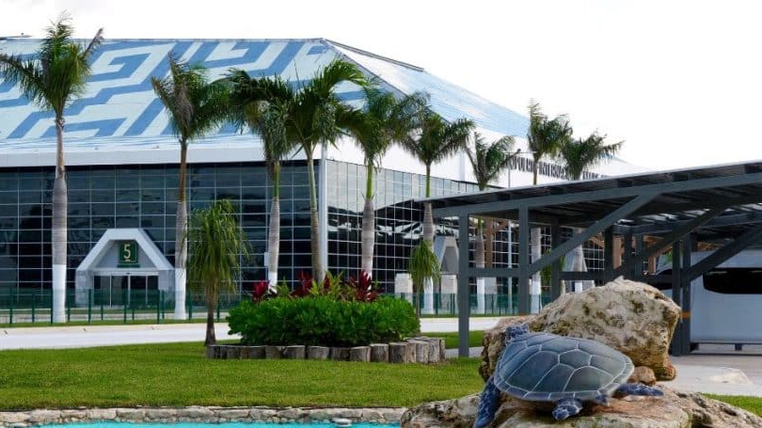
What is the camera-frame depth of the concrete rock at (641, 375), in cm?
1172.7
